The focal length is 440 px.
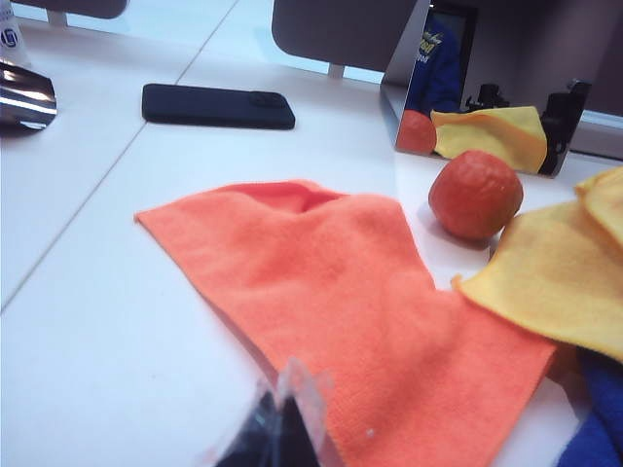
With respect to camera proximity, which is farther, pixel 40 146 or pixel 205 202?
pixel 40 146

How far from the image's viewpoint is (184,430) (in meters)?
0.21

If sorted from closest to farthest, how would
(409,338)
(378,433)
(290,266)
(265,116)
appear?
(378,433) → (409,338) → (290,266) → (265,116)

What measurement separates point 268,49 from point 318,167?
0.36 metres

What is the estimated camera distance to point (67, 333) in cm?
24.5

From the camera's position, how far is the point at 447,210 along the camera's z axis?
0.36 meters

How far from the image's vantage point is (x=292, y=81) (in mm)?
616

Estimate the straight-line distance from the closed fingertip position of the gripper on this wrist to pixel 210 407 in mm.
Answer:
147

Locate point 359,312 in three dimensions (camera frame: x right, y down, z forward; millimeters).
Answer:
(22, 43, 241)

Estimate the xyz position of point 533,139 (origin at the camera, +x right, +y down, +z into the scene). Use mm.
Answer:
(241, -107, 501)

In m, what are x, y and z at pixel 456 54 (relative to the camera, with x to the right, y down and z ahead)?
(0.143, -0.190, 0.468)

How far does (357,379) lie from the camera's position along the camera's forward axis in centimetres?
21.8

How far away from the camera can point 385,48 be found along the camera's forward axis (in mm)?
628

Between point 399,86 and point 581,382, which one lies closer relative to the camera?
point 581,382

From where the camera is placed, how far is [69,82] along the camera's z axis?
0.49m

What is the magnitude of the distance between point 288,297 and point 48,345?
0.13m

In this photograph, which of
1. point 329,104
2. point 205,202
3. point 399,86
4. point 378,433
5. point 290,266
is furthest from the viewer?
point 399,86

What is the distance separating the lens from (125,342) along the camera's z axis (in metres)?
0.25

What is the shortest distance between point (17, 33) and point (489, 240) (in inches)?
20.43

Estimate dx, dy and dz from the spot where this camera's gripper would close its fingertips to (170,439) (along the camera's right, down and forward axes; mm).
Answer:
(-61, 59, 115)

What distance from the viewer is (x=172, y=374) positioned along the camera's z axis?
0.776 ft

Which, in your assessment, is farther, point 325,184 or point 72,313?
point 325,184

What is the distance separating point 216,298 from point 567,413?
21.9 centimetres

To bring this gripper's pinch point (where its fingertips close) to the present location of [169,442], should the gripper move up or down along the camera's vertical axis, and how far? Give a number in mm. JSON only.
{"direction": "down", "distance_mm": 60}

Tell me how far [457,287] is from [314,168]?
19.3cm

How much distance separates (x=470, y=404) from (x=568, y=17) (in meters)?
0.41

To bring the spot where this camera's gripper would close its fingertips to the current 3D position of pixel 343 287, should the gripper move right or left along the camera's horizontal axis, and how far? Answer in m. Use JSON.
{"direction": "right", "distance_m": 0.023}
